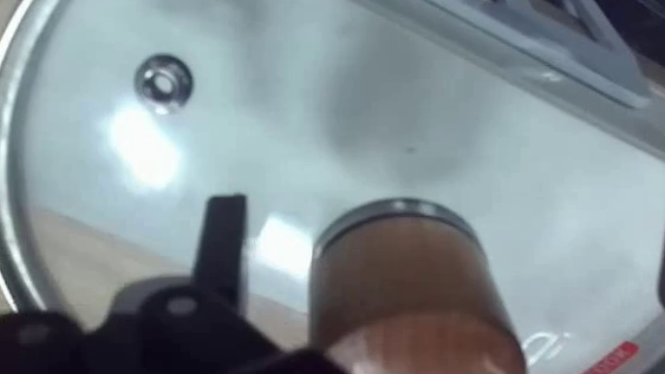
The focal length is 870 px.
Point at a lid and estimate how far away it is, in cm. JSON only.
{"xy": [405, 0], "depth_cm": 18.9}
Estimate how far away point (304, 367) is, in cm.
9.7
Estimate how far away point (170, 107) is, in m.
0.188
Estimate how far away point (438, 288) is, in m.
0.146
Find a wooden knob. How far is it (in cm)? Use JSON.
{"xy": [405, 307], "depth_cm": 14.1}
